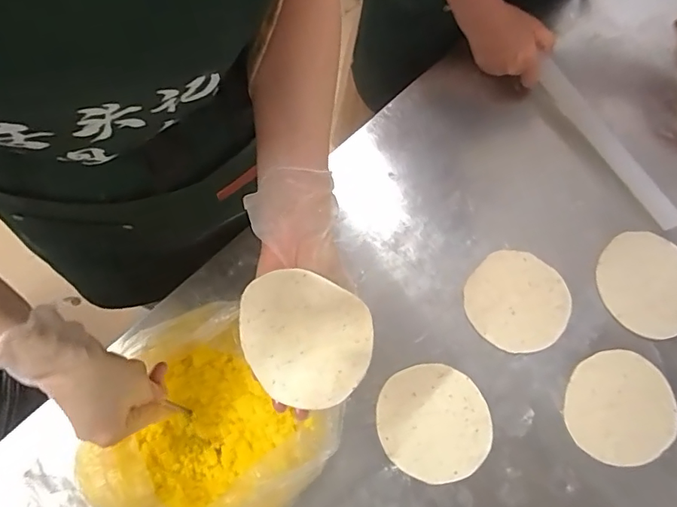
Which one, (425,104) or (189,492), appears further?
(425,104)

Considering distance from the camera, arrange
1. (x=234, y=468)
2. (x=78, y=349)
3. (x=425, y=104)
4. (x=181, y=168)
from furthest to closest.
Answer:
1. (x=425, y=104)
2. (x=234, y=468)
3. (x=181, y=168)
4. (x=78, y=349)

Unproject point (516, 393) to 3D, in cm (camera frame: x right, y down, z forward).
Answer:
(20.3, 15.9, 54.2)

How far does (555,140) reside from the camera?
0.649 metres

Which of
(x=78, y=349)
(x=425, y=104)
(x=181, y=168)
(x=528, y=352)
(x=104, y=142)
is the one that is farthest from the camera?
(x=425, y=104)

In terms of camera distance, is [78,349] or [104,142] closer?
[104,142]

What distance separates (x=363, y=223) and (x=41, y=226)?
343 millimetres

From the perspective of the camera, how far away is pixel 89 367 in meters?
0.373

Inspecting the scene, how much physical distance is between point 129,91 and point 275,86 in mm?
125

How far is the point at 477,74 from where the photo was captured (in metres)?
0.665

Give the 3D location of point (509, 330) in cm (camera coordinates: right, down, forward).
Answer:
(20.0, 9.0, 55.6)

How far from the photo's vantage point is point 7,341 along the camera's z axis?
0.345 metres

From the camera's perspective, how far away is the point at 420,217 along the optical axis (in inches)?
23.76

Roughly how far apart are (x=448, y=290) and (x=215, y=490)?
330 millimetres

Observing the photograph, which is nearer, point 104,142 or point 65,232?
point 104,142

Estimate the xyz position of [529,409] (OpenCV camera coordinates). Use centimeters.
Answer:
(21.6, 17.6, 53.8)

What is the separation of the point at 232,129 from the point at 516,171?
38.5 centimetres

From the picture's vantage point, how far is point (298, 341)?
1.396 feet

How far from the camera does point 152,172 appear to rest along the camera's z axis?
420 millimetres

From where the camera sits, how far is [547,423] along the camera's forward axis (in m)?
0.533

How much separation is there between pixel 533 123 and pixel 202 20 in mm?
523

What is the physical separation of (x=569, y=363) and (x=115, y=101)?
526 millimetres

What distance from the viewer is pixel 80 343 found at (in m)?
0.374
